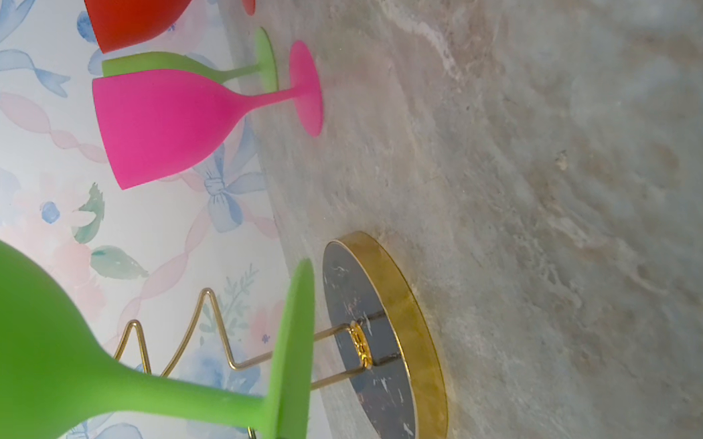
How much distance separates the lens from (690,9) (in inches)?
4.67

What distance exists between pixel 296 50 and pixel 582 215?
10.85 inches

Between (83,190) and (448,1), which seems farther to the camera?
(83,190)

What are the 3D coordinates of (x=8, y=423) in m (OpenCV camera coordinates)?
(-0.086, 0.048, 0.099)

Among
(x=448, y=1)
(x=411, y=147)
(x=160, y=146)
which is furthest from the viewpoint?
(x=160, y=146)

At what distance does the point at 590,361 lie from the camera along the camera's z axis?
6.97 inches

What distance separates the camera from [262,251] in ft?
2.32

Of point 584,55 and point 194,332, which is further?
point 194,332

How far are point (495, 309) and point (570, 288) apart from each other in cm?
4.7

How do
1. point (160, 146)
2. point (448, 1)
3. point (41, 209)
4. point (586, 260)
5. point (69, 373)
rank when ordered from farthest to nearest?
point (41, 209)
point (160, 146)
point (448, 1)
point (586, 260)
point (69, 373)

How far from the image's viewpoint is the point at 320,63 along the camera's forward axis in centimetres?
33.7

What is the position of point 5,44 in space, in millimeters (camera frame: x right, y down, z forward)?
(-524, -250, 587)

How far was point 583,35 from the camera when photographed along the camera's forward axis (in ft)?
0.47

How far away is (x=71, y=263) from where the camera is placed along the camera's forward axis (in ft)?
2.02

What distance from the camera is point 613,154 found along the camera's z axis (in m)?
0.15

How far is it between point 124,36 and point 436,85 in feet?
1.14

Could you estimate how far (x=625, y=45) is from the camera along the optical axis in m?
0.13

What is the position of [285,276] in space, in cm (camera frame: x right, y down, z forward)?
(-11.1, 8.5, 71.6)

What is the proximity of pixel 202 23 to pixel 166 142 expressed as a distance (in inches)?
17.74

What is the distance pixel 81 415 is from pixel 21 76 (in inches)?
27.38

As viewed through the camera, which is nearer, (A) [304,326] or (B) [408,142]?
(A) [304,326]

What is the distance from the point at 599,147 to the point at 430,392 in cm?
18.1

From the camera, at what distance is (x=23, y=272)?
0.11 m
